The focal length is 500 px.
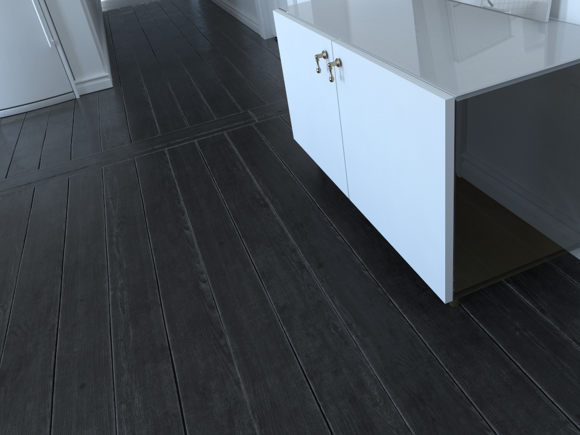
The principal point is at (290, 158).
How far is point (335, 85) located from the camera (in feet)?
5.46

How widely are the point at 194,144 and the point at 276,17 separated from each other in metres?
0.99

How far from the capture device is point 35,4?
3406 mm

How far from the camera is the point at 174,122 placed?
3105 mm

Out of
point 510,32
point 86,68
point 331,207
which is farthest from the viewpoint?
point 510,32

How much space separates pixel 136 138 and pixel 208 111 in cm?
47

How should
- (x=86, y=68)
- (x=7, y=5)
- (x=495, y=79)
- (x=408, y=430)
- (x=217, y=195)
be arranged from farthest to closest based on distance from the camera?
(x=495, y=79) → (x=86, y=68) → (x=7, y=5) → (x=217, y=195) → (x=408, y=430)

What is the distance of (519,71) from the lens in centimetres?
783

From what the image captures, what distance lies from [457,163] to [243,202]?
7393 mm

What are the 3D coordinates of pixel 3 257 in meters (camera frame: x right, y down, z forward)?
(-1.21, 0.42, 2.10)

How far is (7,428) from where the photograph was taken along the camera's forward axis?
138cm

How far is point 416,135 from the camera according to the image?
1248 millimetres

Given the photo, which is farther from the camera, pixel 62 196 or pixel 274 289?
pixel 62 196

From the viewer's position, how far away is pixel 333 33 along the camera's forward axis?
602 centimetres

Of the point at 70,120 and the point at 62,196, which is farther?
the point at 70,120

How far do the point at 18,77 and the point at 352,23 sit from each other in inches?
144

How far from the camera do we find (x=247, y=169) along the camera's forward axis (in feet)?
8.02

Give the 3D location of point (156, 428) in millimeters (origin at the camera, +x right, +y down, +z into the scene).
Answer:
(-350, 710, 1309)

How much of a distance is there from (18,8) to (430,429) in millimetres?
3529

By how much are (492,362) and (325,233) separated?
75 centimetres

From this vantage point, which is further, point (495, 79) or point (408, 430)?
point (495, 79)

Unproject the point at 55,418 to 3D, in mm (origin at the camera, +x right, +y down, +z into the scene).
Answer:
(-650, 722, 1381)

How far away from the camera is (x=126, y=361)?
4.99 feet
